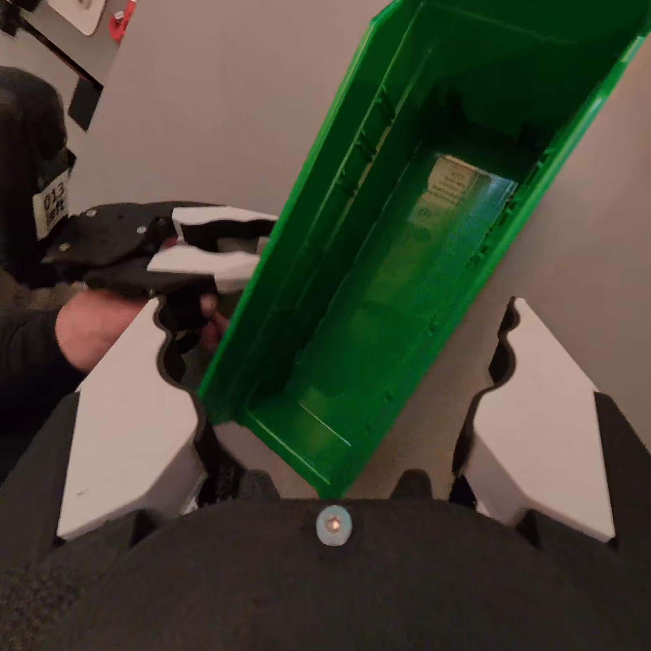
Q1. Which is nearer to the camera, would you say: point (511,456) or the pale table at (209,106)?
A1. Point (511,456), it seems.

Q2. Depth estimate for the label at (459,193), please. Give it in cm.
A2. Approximately 20.5 centimetres.

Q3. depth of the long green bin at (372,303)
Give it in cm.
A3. 23.6 centimetres, roughly.

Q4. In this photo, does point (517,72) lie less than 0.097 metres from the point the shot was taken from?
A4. No.

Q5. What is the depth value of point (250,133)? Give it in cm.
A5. 28.5 centimetres.

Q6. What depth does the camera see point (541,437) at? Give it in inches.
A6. Its depth is about 2.6 inches.

